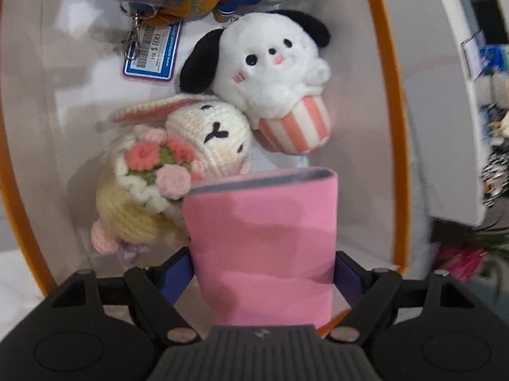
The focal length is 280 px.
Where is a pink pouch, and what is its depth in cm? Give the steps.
Pixel: (263, 233)
Endpoints: (191, 244), (335, 247)
Span in pixels = √((335 - 191)² + (247 - 244)²) = 144 px
True span ≈ 6.3 cm
Depth = focal length × true span / span in pixels = 280 × 6.3 / 144 = 12.2 cm
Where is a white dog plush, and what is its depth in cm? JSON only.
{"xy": [263, 64], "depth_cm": 15.5}
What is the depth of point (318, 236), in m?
0.11
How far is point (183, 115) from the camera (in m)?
0.16
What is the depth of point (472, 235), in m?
1.12
